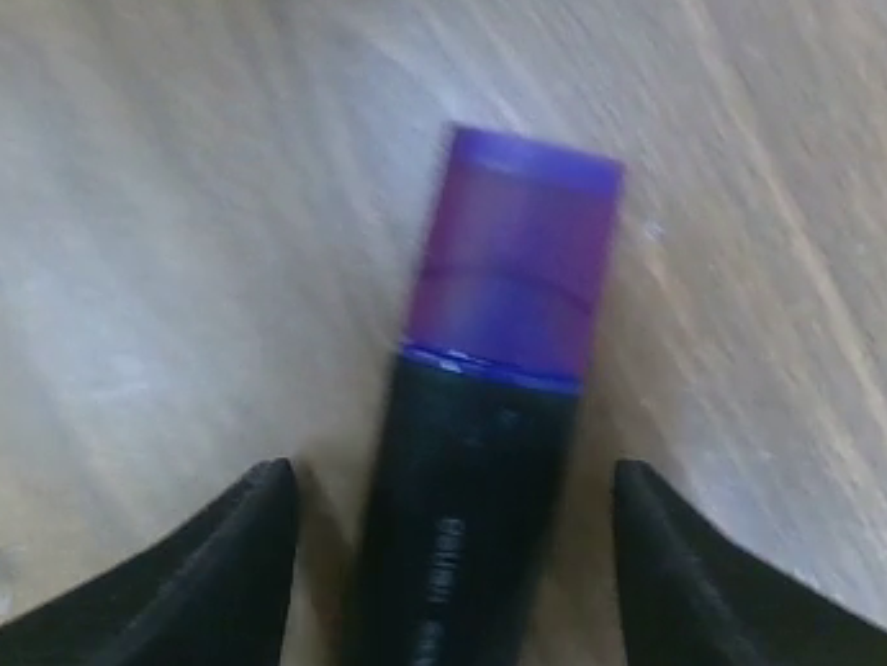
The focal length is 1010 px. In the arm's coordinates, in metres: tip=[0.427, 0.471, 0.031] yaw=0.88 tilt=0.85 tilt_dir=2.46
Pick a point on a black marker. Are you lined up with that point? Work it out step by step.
Black marker: at (500, 327)
Where the gripper would land if it went straight down: (451, 486)
Gap right in the image ≈ 0.007 m
Gap up in the image ≈ 0.023 m
Image right, in the arm's axes = (cos(yaw), sin(yaw)) = (cos(0.88), sin(0.88)) = (0.637, 0.771)
Image up, in the arm's axes = (-sin(yaw), cos(yaw)) = (-0.771, 0.637)
Move = gap right * image right + gap up * image up = 0.007 * (0.637, 0.771) + 0.023 * (-0.771, 0.637) = (-0.013, 0.020) m
Target = tip + move = (0.427, 0.471) + (-0.013, 0.020) = (0.414, 0.491) m
Distance to move = sqrt((-0.013)^2 + 0.020^2) = 0.024 m
Lined up (within 0.02 m)? 0.024 >= 0.02, so no
